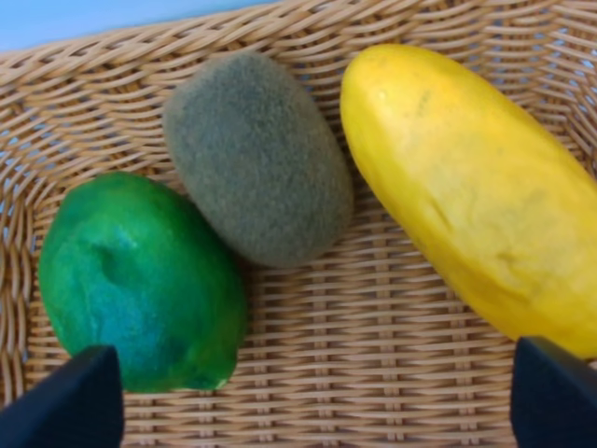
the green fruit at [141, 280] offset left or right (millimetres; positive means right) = -50
